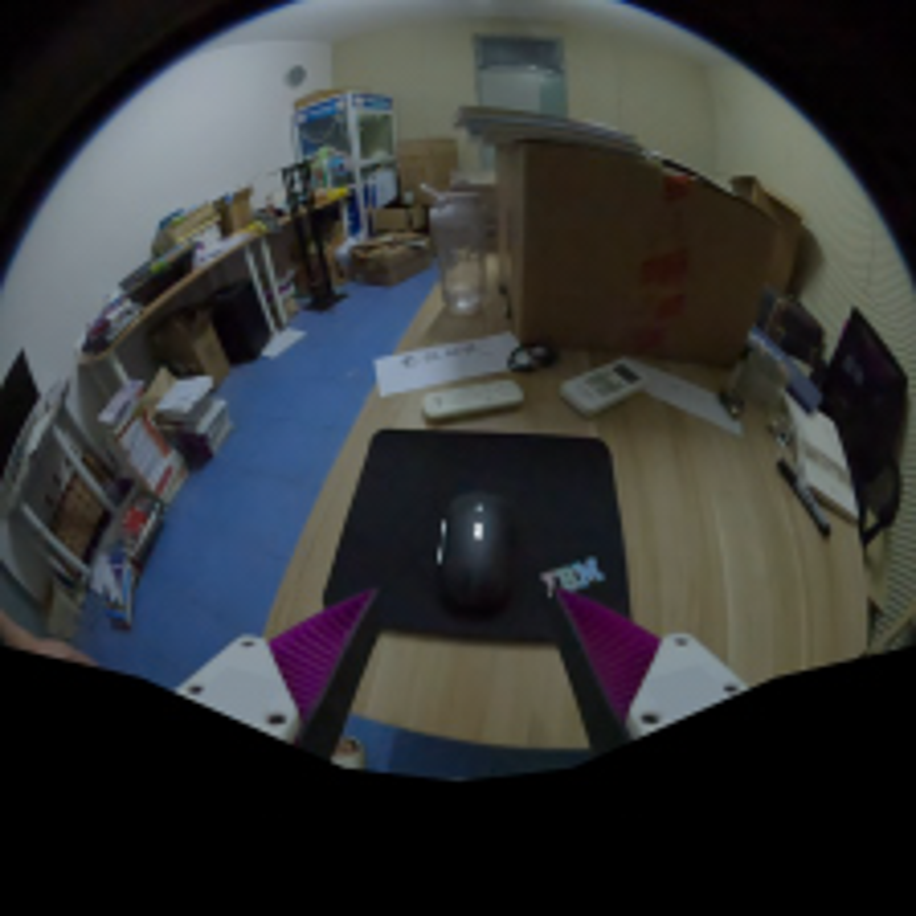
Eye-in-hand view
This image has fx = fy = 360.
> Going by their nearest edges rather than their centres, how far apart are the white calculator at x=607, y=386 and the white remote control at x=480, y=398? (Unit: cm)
Roughly 5.0 centimetres.
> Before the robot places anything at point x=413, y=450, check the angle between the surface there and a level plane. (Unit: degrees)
Roughly 2°.
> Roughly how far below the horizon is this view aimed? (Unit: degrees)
Roughly 50°.
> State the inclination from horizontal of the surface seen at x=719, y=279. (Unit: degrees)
Roughly 88°.
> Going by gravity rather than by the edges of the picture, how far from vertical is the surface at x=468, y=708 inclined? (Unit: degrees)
Roughly 90°.
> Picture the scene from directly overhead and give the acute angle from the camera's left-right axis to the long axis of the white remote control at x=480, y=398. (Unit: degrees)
Roughly 13°.
